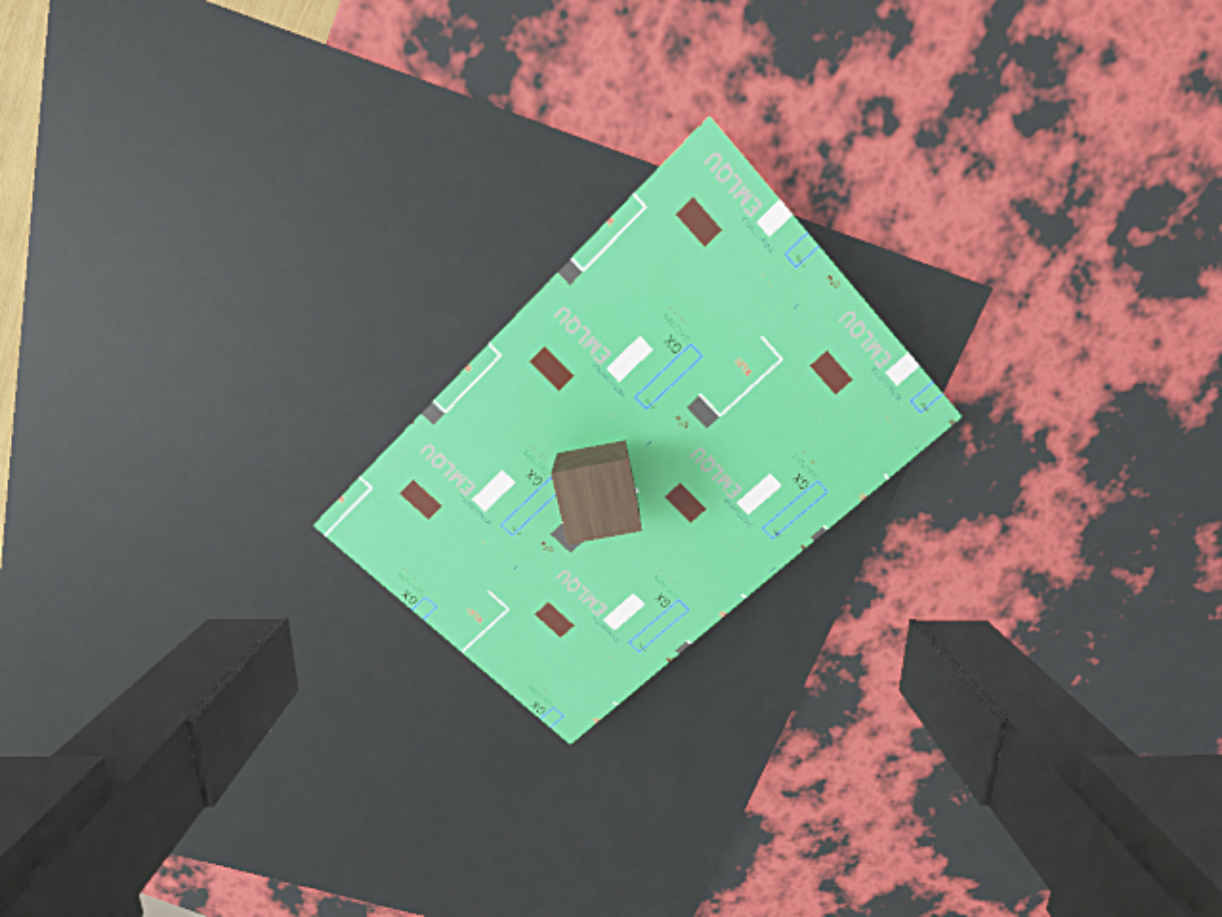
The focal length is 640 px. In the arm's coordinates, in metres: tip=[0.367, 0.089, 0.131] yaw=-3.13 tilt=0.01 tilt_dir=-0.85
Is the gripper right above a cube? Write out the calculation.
Cube: at (596, 491)
Where the gripper would land: (604, 483)
Error right in the picture: about -0.003 m
Error up in the picture: about -0.003 m
Picture right, in the arm's axes = (cos(yaw), sin(yaw)) = (cos(-3.13), sin(-3.13)) = (-1.000, -0.012)
Picture up, in the arm's axes = (-sin(yaw), cos(yaw)) = (0.012, -1.000)
Move = error right * picture right + error up * picture up = -0.003 * (-1.000, -0.012) + (-0.003) * (0.012, -1.000) = (0.003, 0.003) m
Goal = tip + move = (0.367, 0.089) + (0.003, 0.003) = (0.370, 0.092) m
Distance to move = sqrt(0.003^2 + 0.003^2) = 0.004 m
Lined up (within 0.02 m)? 0.004 < 0.02, so yes
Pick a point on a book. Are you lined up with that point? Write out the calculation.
Book: at (701, 411)
Where the gripper would land: (604, 483)
Error right in the picture: about 0.033 m
Error up in the picture: about 0.018 m
Picture right, in the arm's axes = (cos(yaw), sin(yaw)) = (cos(-3.13), sin(-3.13)) = (-1.000, -0.012)
Picture up, in the arm's axes = (-sin(yaw), cos(yaw)) = (0.012, -1.000)
Move = error right * picture right + error up * picture up = 0.033 * (-1.000, -0.012) + 0.018 * (0.012, -1.000) = (-0.033, -0.018) m
Goal = tip + move = (0.367, 0.089) + (-0.033, -0.018) = (0.334, 0.071) m
Distance to move = sqrt((-0.033)^2 + (-0.018)^2) = 0.038 m
Lined up (within 0.02 m)? 0.038 >= 0.02, so no
